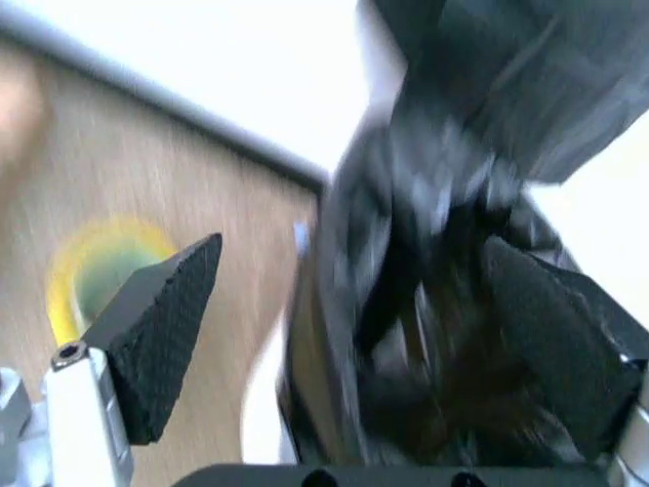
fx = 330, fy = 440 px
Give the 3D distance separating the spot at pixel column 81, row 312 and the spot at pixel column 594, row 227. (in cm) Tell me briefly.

The distance is about 76.5 cm.

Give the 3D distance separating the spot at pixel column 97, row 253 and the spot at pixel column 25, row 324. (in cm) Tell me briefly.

The distance is about 7.4 cm.

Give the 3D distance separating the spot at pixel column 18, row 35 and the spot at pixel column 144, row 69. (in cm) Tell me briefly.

The distance is about 12.0 cm.

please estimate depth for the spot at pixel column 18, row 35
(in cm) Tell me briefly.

36.2 cm from the camera.

